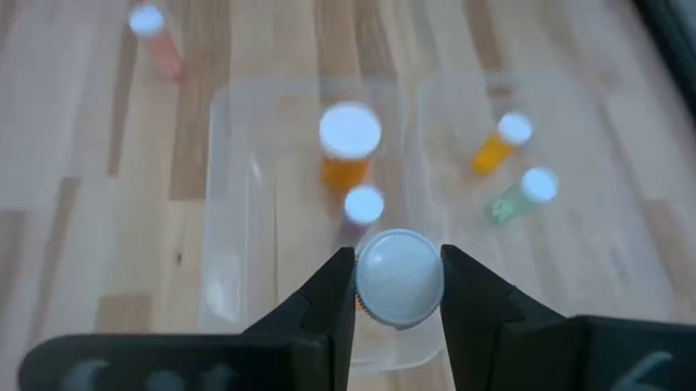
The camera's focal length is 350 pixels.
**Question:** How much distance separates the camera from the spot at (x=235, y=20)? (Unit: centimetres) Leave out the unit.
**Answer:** 37.2

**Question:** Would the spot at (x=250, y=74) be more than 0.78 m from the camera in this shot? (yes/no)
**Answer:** No.

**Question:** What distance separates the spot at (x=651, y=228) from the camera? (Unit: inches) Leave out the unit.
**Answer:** 12.8

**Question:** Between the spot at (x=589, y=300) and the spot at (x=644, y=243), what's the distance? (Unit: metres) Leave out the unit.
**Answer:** 0.084

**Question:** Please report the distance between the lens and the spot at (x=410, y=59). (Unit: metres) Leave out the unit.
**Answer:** 0.374

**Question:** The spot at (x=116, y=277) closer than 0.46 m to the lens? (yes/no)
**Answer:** Yes.

